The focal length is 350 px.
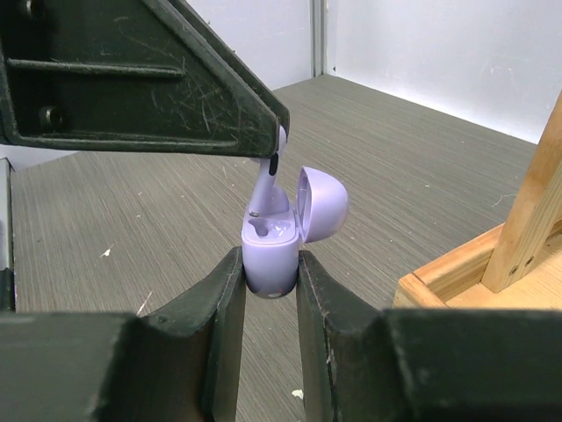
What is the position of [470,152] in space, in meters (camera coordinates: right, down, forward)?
(0.290, -0.093, 0.512)

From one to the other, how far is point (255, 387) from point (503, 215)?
1.111ft

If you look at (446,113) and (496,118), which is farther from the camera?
(446,113)

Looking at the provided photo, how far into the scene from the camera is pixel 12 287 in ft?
1.249

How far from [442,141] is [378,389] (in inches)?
22.94

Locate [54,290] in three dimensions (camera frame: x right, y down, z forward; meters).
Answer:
(-0.239, 0.081, 0.368)

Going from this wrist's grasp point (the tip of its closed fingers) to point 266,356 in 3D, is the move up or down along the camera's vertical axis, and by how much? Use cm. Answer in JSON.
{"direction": "down", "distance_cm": 10.1}

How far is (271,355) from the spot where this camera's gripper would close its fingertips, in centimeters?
17.3

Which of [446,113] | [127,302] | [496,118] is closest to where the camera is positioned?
[127,302]

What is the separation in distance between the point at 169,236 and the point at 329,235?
33.5 cm

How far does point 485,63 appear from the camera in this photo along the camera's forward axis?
0.563 m

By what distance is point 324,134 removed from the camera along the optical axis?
59.6 cm

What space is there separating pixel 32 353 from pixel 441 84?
0.739 metres

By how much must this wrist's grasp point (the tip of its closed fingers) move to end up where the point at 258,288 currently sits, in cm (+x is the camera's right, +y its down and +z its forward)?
(-0.4, 0.8, -2.7)

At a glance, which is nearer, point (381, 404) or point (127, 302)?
point (381, 404)

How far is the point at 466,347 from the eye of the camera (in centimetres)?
3.2

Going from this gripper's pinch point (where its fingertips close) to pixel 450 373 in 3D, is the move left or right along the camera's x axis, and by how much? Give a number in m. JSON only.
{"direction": "right", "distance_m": 0.018}

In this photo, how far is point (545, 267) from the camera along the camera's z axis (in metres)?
0.330

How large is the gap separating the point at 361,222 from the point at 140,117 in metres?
0.338

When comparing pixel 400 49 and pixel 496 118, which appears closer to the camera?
pixel 496 118

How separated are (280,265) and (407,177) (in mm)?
408

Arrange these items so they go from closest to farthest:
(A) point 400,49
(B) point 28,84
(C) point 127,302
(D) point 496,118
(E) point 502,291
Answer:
(B) point 28,84, (E) point 502,291, (C) point 127,302, (D) point 496,118, (A) point 400,49

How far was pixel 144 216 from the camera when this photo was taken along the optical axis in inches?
18.03

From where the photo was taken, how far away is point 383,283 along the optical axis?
0.339m

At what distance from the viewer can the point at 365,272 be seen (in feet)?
1.156

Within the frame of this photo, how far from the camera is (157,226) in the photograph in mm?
439

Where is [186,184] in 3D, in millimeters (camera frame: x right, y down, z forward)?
(-133, -45, 510)
